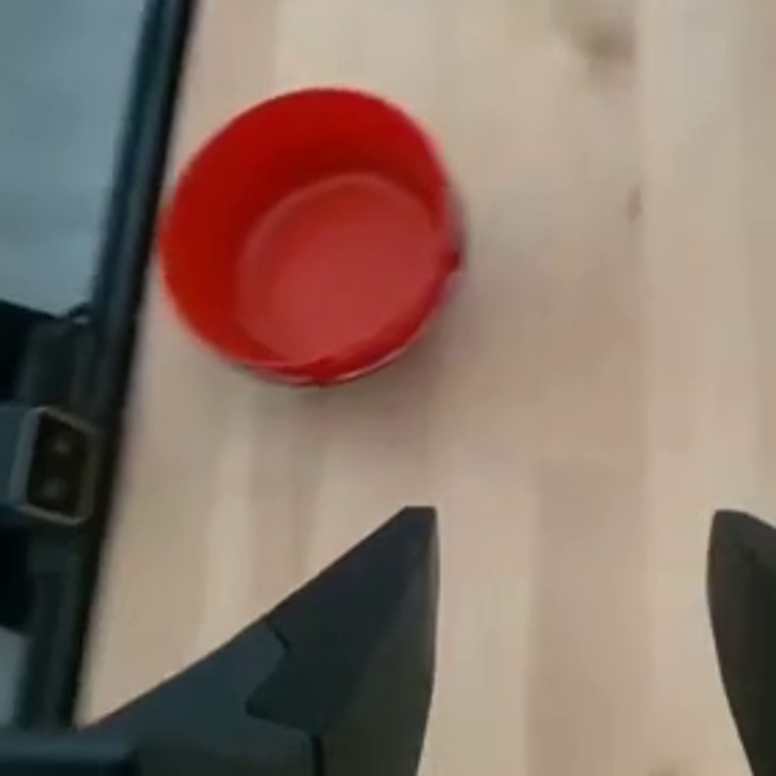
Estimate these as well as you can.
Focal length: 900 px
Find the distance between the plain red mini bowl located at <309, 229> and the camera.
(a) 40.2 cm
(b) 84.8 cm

(a) 40.2 cm

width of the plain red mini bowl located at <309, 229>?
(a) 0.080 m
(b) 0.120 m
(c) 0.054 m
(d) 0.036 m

(b) 0.120 m

